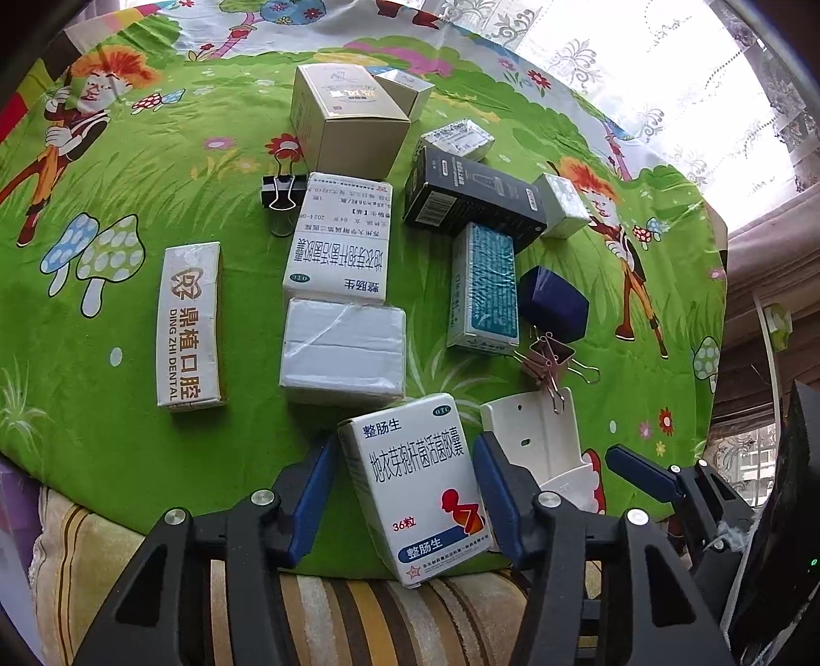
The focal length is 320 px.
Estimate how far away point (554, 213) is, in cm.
20.5
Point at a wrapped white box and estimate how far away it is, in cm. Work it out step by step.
Pixel: (344, 349)
Endpoints: (282, 350), (405, 359)
Apparent size = sqrt((405 - 282)**2 + (359 - 350)**2) = 123 px
Actual size ~ 4.4 cm
Depth = focal length * actual size / apparent size = 320 * 4.4 / 123 = 11.4 cm
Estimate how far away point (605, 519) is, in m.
0.07
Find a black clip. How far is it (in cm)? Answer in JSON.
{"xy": [280, 192], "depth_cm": 14.1}
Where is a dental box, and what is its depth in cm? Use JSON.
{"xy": [190, 323], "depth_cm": 11.4}
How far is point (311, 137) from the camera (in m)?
0.15
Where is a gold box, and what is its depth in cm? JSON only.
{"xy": [349, 118], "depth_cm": 13.2}
